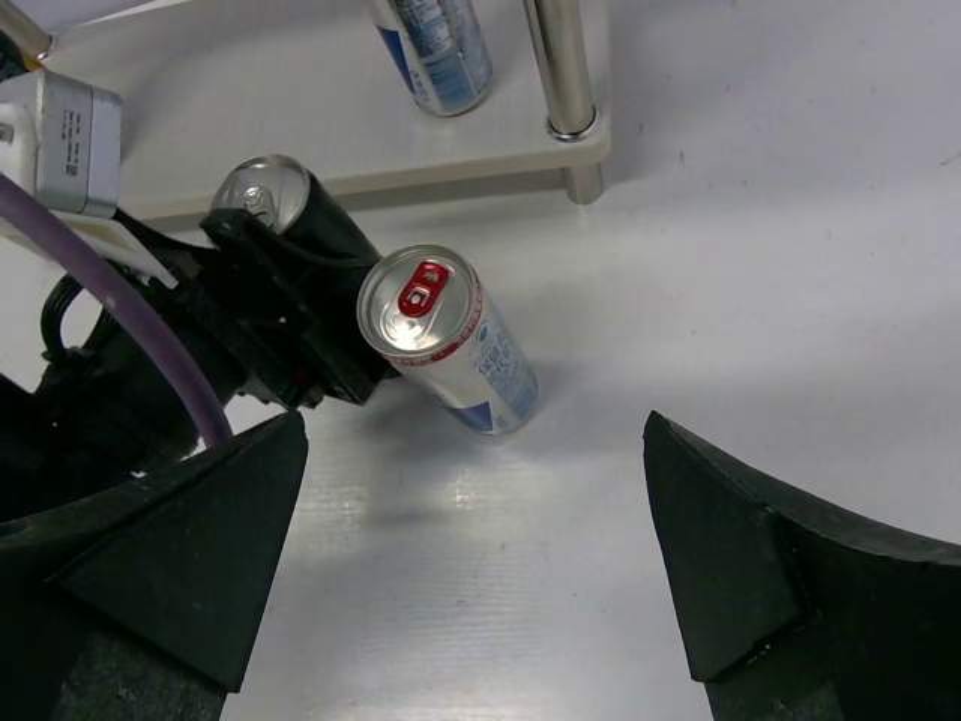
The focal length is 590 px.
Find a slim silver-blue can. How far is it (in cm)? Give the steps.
Location: (431, 36)
Endpoints: (395, 63), (480, 35)
Span in the image = √((480 − 395)² + (63 − 35)²) = 89 px
Actual span ≈ 5.0 cm
Depth = focal length × actual span / span in the image = 590 × 5.0 / 89 = 33.1 cm
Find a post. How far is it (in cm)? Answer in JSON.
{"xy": [572, 60], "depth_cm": 28.3}
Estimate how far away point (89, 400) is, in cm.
21.0
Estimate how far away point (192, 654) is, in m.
0.096
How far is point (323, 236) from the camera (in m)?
0.263
